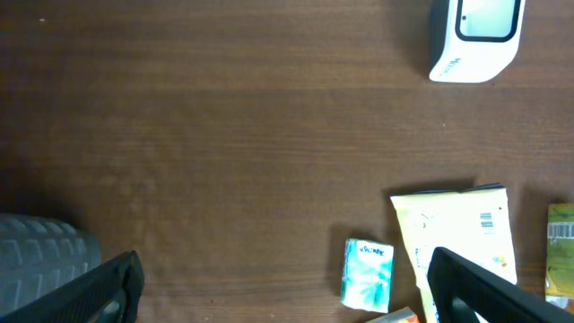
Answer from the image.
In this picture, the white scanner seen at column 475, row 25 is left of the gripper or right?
right

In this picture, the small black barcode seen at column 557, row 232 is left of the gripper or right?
right

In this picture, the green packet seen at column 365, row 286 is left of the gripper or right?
right

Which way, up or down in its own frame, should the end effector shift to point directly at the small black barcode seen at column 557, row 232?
down

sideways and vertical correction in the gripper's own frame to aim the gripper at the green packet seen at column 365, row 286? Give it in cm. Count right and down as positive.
8.9, 20.2

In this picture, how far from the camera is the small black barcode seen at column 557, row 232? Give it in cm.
35.3

